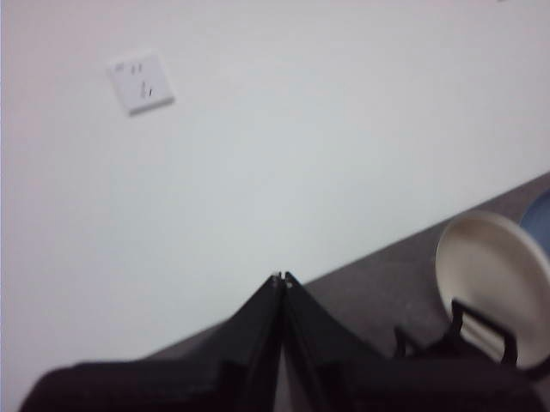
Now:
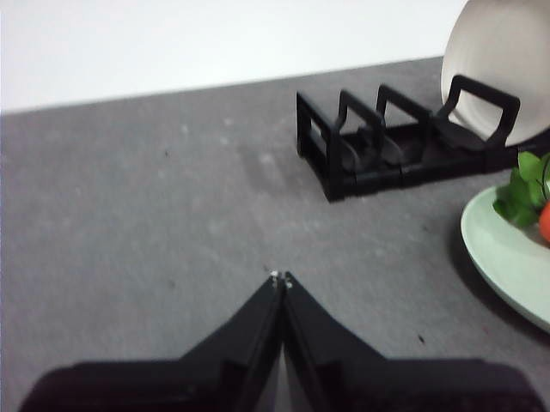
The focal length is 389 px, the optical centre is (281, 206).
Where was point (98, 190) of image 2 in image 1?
out of view
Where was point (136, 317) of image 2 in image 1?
out of view
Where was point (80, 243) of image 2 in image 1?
out of view
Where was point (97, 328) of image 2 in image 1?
out of view
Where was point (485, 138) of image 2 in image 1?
[498, 361]
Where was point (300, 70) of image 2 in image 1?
[316, 274]
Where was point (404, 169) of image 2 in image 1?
out of view
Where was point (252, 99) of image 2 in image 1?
hidden
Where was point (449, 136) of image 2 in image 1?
[467, 356]
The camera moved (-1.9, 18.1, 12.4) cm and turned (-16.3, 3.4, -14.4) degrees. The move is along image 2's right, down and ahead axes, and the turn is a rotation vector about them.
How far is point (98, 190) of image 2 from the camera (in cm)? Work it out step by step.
Same point in image 1: out of view, so can't triangulate
Depth by eye ≈ 42.4 cm
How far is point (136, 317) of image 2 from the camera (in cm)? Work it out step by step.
Same point in image 1: out of view, so can't triangulate
Depth by eye ≈ 27.6 cm
